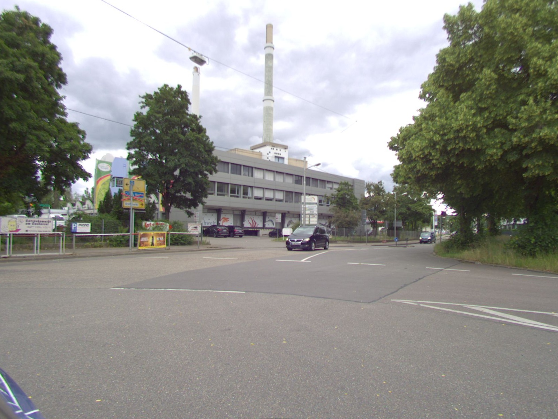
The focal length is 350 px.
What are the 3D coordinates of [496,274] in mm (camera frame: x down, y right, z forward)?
(2118, 7264, 11608)

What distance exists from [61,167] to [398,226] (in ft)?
176

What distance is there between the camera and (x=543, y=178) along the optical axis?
16194mm

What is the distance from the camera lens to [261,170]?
5830 cm

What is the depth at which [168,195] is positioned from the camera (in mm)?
26505

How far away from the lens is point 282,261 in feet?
48.5

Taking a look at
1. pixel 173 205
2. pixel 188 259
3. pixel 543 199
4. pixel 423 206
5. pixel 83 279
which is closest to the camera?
pixel 83 279

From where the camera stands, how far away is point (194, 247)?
81.8 ft

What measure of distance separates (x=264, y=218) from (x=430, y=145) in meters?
46.8

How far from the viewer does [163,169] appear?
25290 mm

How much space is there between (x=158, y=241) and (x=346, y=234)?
110ft

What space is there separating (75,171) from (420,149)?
58.5 ft

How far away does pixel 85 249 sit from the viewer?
63.5 ft

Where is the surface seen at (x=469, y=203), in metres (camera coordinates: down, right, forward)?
(-0.44, 13.89, 25.37)

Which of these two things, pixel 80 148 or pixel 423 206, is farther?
pixel 423 206

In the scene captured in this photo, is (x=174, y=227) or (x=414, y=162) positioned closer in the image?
(x=414, y=162)

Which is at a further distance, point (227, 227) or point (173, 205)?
point (227, 227)

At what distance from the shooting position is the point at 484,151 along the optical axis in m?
15.2

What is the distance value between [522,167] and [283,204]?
46.5 meters

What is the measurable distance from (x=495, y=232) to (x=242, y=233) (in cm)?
3715

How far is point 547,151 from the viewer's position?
13914mm

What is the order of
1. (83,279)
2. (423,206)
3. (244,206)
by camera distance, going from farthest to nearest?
1. (423,206)
2. (244,206)
3. (83,279)

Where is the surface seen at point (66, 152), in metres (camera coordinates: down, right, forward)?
(-2.91, -11.09, 18.19)
